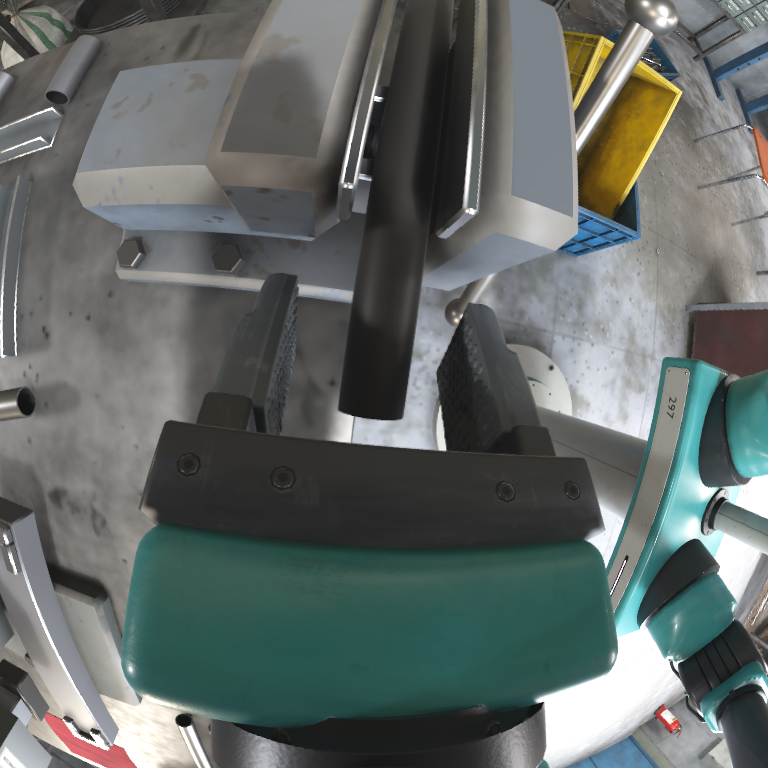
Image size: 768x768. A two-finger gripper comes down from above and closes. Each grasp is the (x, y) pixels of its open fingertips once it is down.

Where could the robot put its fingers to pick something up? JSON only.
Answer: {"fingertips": [[34, 105], [112, 58]]}

